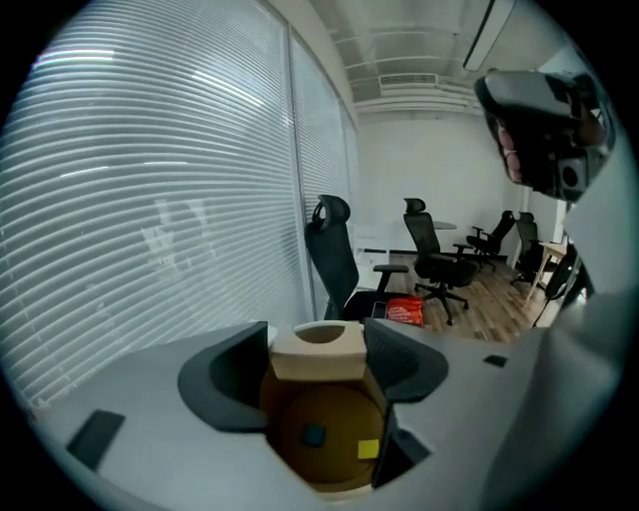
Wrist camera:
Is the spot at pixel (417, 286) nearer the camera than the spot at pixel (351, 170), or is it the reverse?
the spot at pixel (417, 286)

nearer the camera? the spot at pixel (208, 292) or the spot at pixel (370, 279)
the spot at pixel (208, 292)

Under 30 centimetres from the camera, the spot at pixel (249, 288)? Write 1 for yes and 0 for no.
0

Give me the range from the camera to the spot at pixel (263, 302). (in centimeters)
52.2 centimetres

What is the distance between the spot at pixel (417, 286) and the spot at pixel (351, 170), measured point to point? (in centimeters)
176.4 centimetres

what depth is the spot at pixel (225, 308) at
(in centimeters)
37.5 centimetres

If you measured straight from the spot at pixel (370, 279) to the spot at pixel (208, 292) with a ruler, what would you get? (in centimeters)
127.7 centimetres

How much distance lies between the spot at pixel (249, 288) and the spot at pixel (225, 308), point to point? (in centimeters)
10.4 centimetres

